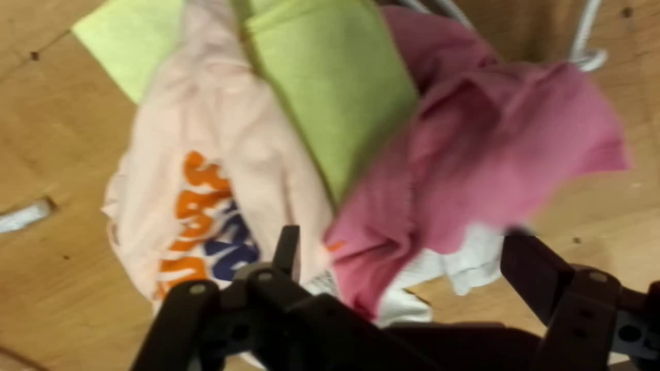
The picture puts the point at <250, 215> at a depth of 0.209 metres.
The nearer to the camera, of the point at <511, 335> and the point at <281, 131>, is the point at <511, 335>.
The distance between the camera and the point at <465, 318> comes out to 0.349 metres.
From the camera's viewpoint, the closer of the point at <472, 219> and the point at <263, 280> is the point at <263, 280>.
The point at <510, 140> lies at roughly 0.179 metres from the camera.
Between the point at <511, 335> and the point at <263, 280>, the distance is 0.068 metres.
